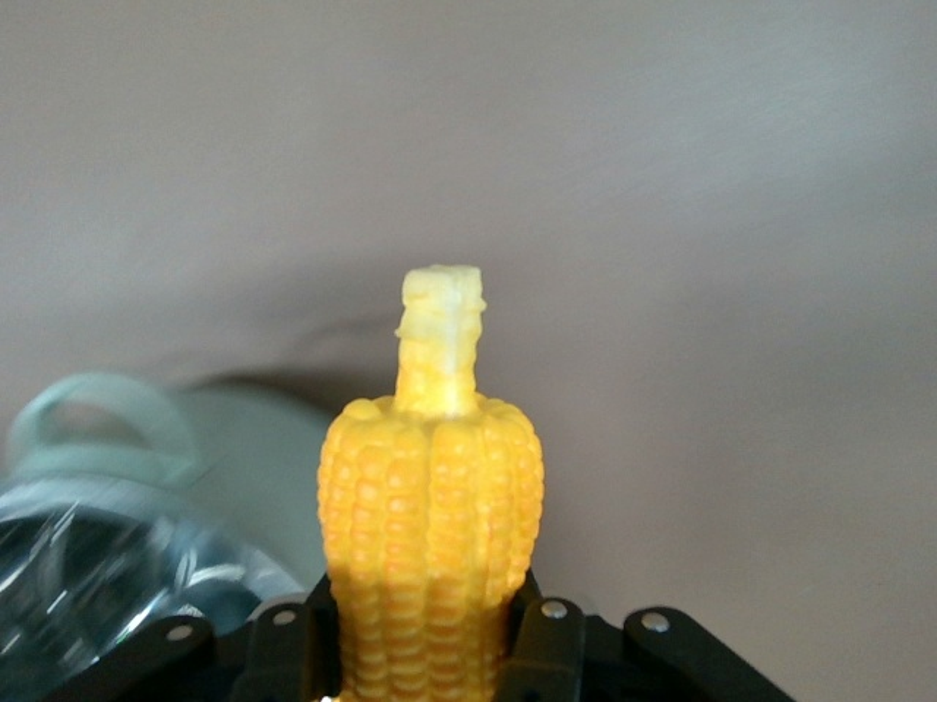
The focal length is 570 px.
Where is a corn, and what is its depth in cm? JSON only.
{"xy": [431, 471], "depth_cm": 11.7}
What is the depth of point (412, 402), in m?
0.129
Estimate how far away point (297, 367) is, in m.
0.332
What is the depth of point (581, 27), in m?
0.276
